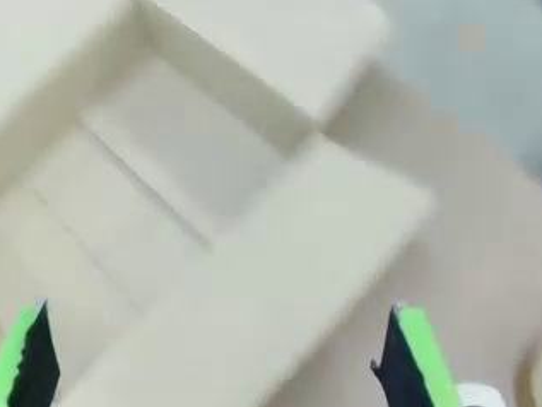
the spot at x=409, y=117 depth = 64.9 cm
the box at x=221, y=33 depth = 56.8 cm
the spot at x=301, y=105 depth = 53.7 cm
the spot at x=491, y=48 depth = 170.8 cm
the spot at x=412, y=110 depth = 65.3 cm
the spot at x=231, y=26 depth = 56.6 cm
